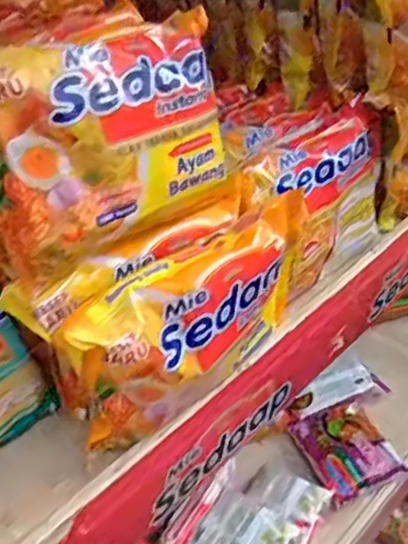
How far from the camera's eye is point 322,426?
2.583 feet

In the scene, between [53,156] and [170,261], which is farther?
[170,261]

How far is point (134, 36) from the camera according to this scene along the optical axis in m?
0.305

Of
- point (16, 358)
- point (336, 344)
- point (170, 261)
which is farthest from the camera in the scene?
point (336, 344)

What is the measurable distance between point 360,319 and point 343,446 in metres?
0.351

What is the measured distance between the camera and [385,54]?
1.319ft

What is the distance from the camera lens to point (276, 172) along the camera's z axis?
0.388m

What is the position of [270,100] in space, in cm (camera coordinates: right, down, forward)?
(5.0, -12.8, 46.7)

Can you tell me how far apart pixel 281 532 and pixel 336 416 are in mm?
191

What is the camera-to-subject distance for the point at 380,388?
84.6 centimetres

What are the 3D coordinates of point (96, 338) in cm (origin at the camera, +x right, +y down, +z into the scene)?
(-4.7, 2.9, 27.6)

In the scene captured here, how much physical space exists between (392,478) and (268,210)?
0.519 metres

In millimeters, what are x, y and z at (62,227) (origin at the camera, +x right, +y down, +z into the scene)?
(-65, -20, 293)

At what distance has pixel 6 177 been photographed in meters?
0.282

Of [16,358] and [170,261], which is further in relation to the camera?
[16,358]

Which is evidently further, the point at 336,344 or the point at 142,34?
the point at 336,344

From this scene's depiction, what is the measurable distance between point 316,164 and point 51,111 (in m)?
0.185

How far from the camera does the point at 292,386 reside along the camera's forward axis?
16.56 inches

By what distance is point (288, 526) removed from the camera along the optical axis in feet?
2.160

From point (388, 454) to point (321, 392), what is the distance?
138mm

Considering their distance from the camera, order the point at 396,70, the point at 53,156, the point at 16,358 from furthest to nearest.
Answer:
the point at 396,70 > the point at 16,358 > the point at 53,156

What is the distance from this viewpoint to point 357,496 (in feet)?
2.389

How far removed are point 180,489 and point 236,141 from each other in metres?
0.221
